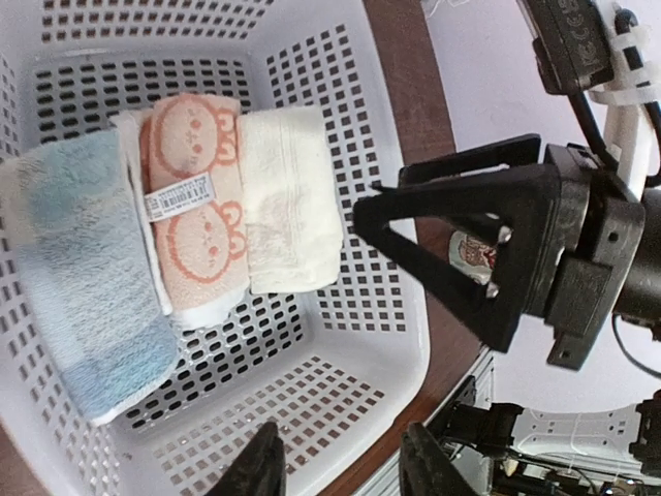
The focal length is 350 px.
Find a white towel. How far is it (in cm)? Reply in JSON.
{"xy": [285, 164], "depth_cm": 22.5}
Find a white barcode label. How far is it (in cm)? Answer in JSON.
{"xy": [187, 195], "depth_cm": 18.2}
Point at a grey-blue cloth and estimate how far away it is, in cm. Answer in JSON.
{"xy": [67, 202], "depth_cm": 12.3}
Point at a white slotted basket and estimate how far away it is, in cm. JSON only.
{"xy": [328, 362], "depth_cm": 30.2}
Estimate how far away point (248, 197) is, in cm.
22.9
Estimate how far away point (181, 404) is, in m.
0.232
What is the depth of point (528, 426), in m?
0.404
